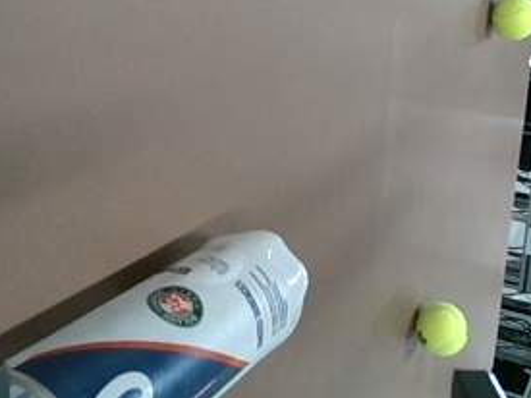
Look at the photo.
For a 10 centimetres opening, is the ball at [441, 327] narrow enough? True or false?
true
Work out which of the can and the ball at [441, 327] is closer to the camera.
the can
